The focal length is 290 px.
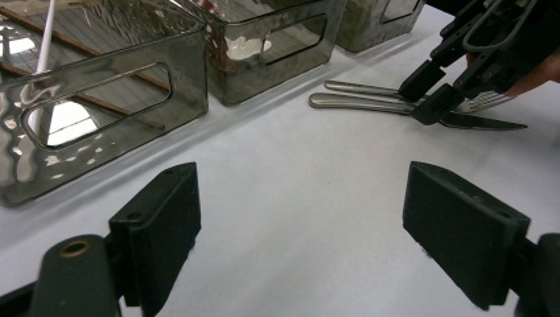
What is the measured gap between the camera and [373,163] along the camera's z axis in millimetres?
235

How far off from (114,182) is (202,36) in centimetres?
11.5

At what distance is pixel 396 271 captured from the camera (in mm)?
178

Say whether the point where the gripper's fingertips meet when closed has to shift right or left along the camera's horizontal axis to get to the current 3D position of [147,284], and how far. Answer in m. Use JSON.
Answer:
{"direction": "left", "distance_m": 0.041}

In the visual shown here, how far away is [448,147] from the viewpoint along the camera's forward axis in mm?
261

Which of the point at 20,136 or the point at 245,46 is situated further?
the point at 245,46

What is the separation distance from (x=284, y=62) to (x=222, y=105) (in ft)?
0.231

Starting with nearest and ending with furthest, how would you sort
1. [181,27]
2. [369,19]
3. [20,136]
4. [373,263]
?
[20,136], [373,263], [181,27], [369,19]

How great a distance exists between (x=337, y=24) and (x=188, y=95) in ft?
0.568

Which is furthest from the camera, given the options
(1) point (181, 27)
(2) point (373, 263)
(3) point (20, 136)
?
(1) point (181, 27)

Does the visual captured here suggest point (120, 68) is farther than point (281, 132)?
No

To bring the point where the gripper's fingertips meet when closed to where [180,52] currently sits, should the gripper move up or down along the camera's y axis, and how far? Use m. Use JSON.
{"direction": "up", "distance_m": 0.077}

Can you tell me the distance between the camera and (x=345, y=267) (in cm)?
17.5

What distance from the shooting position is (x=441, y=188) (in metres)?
0.080

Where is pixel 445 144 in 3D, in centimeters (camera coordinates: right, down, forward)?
(15.3, -1.3, 26.4)

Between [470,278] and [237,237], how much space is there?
13.1 centimetres

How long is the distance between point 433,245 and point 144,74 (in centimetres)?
26.7

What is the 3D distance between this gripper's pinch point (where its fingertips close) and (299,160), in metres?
0.114

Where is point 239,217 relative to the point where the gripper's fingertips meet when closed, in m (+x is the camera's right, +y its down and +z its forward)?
(-0.036, 0.031, 0.074)

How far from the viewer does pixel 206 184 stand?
201 mm

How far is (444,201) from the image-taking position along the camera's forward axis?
0.080 m

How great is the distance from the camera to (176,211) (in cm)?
7.9

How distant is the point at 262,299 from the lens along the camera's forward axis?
157mm

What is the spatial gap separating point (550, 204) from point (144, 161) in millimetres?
321

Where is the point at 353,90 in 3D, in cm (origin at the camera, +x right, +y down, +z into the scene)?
(7.5, -7.0, 29.4)

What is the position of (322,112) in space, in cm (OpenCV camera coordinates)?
(4.0, -4.3, 26.9)
